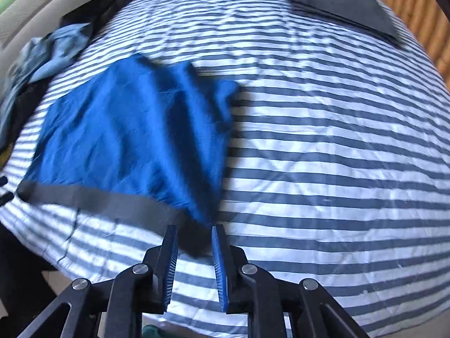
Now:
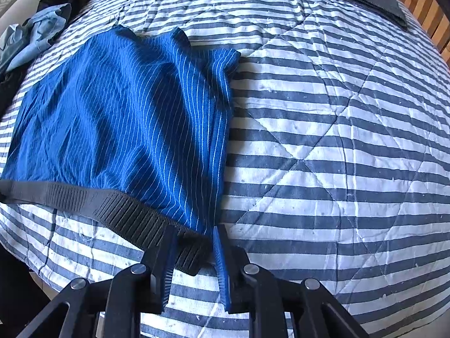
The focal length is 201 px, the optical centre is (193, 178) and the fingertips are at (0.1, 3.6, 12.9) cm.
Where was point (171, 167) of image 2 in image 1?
[181, 176]
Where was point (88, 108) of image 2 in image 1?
[113, 125]
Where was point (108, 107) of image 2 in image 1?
[131, 125]
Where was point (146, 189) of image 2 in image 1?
[160, 193]
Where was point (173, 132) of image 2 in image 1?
[183, 149]
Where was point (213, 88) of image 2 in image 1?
[216, 114]
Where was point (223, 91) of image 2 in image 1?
[224, 117]
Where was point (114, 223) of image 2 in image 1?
[132, 221]
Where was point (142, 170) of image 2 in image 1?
[158, 179]
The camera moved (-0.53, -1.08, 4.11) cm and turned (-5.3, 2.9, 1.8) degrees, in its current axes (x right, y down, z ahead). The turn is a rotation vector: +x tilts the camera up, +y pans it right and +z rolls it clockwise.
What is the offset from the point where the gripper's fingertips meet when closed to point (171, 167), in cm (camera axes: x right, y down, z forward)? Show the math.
Match in image 1: (181, 176)
Lens distortion: small
With the camera's turn undone = (181, 176) rotated by (5.3, -2.9, -1.8) degrees = (170, 158)
Shift in y = 158 − 167 = -9 px, too small to triangulate
Estimated depth ≈ 14.0 cm
Right of the camera = (x − centre x) × depth / focal length = (171 − 193) × 14.0 / 201 = -1.5 cm
Down from the camera = (y − centre y) × depth / focal length = (167 − 178) × 14.0 / 201 = -0.8 cm
Offset = (right, down, depth) − fingertips = (-1.5, -0.8, 14.0) − (0.1, 3.6, 12.9) = (-1.6, -4.4, 1.1) cm
Would closing now pinch that exact spot? no
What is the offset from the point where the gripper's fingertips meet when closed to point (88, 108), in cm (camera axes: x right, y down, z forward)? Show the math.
Match in image 1: (113, 125)
Lens distortion: too large to triangulate
Estimated depth ≈ 18.9 cm
Right of the camera ≈ -11.5 cm
Down from the camera ≈ -7.7 cm
Offset = (right, down, depth) − fingertips = (-11.5, -7.7, 18.9) − (0.1, 3.6, 12.9) = (-11.6, -11.3, 6.0) cm
Would closing now pinch that exact spot? no
